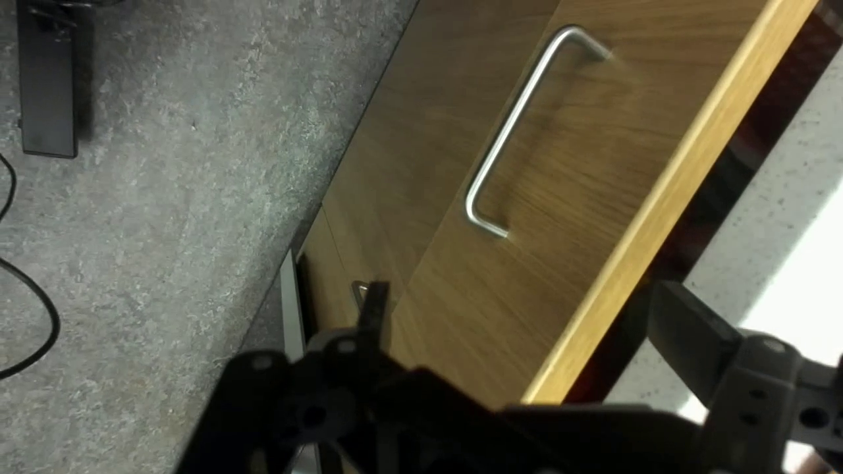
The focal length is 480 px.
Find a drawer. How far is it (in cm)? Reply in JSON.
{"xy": [563, 214], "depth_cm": 22.2}
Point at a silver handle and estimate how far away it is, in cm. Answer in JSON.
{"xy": [571, 33], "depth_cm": 23.2}
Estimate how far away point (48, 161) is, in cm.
84.0
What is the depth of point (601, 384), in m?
0.205
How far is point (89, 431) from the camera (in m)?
1.019
